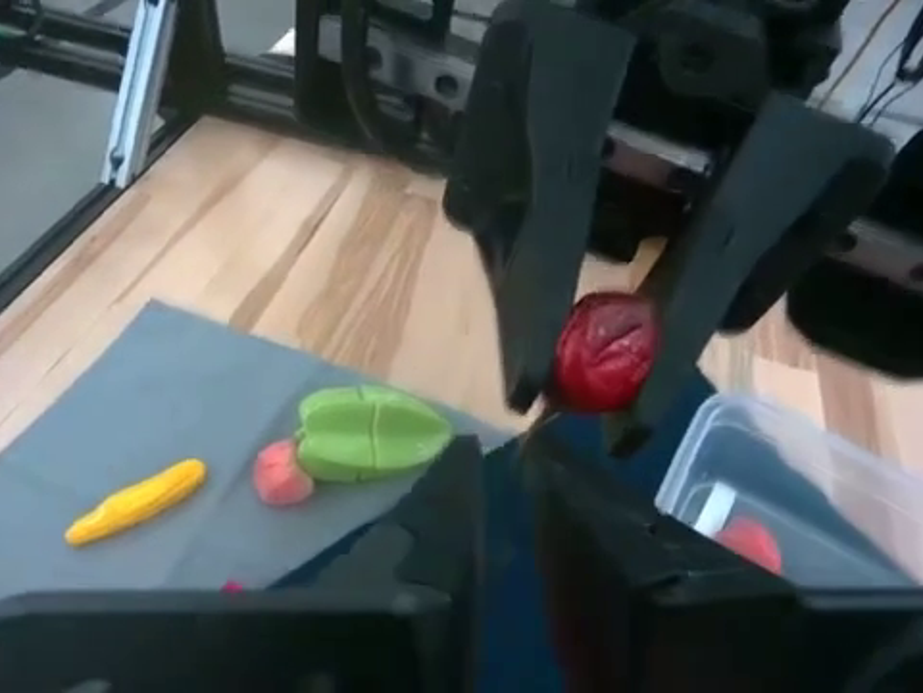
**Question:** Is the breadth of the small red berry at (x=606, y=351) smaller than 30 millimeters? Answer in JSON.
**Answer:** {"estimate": true}

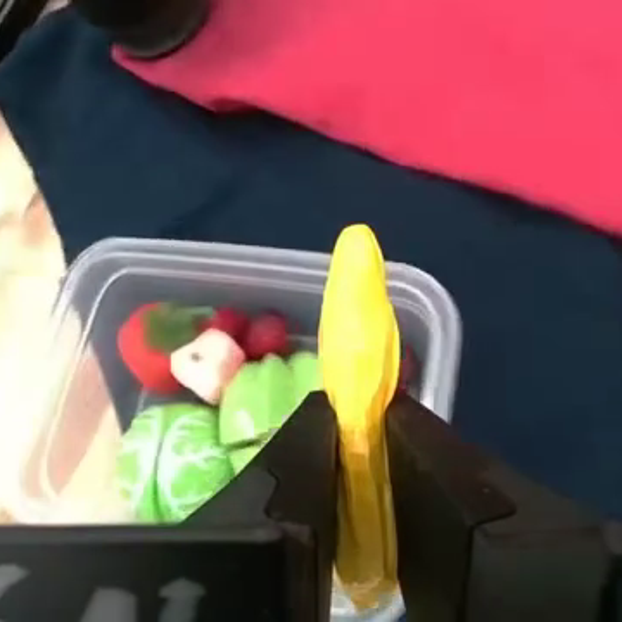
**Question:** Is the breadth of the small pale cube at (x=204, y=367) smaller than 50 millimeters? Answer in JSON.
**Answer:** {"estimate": true}

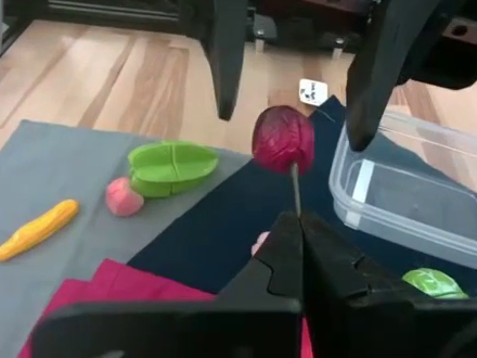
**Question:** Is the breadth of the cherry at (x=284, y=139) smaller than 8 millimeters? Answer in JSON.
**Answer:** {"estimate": false}

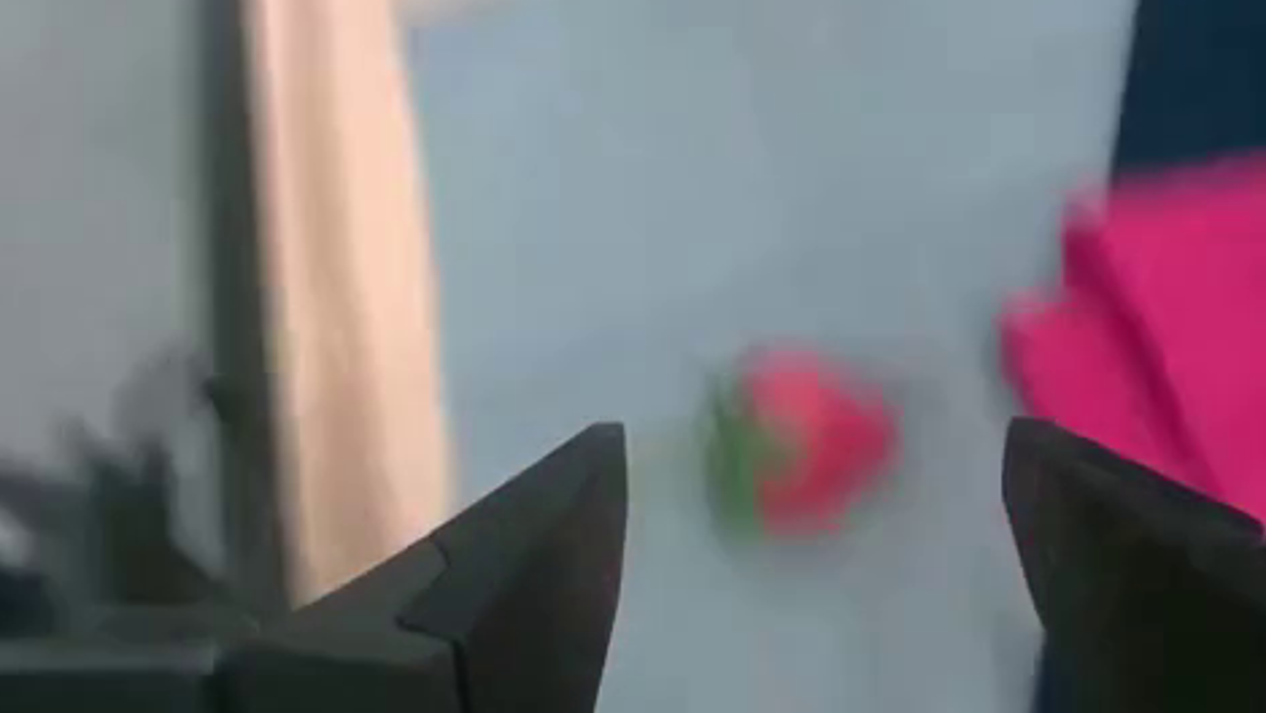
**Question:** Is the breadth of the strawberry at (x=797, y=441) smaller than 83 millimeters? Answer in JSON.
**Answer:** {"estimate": true}

